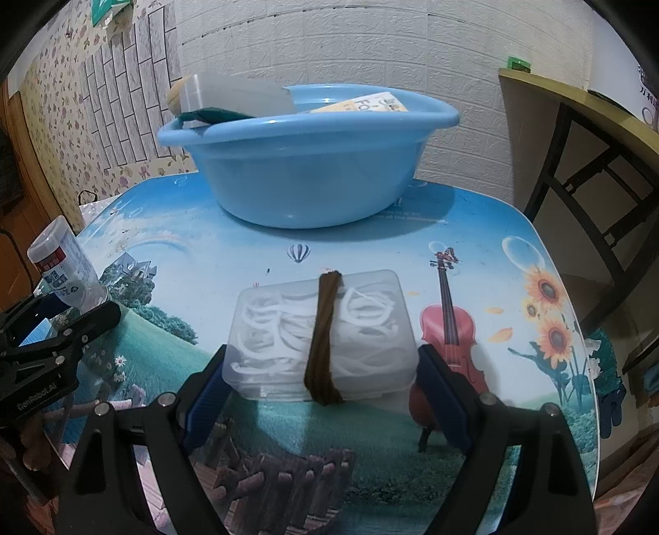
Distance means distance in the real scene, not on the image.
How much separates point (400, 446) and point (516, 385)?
0.075 meters

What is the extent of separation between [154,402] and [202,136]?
0.387 feet

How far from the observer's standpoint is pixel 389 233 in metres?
0.191

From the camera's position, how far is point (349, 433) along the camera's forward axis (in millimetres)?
97

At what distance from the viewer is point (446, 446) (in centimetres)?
8.7

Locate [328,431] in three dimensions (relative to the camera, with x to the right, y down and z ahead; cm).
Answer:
(0.1, 6.8, 9.8)

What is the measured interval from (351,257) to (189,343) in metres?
0.119

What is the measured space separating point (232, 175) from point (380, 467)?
0.178 meters

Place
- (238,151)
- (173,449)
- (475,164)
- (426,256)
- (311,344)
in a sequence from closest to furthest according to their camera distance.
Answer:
(173,449), (311,344), (238,151), (426,256), (475,164)

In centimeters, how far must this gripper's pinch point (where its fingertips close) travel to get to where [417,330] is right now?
5.0

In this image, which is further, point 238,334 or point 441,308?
point 441,308

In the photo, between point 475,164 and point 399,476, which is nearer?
point 399,476

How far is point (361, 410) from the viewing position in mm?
104

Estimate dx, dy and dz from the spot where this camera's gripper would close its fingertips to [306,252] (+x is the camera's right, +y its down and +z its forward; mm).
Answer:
(-16, -55, 49)

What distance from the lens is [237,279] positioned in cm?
16.2

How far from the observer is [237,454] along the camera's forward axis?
0.088 metres

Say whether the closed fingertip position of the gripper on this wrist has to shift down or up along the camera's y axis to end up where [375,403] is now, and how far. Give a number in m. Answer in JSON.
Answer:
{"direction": "down", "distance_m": 0.022}

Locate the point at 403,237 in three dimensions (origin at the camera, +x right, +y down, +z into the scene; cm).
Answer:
(5.9, -3.2, 18.8)

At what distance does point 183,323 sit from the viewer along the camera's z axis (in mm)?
137

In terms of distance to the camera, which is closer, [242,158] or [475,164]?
[242,158]

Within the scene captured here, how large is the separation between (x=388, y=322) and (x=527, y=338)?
4.24 inches

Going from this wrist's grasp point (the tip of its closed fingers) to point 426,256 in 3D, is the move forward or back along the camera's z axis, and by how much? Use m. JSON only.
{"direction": "forward", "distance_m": 0.044}

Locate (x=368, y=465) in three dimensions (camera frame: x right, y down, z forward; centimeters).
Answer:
(1.8, 8.1, 8.6)

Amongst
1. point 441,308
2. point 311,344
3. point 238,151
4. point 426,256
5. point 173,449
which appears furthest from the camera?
point 426,256

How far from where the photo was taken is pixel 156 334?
0.131m

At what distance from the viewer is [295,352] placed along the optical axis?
9.7 cm

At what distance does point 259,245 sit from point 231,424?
0.128m
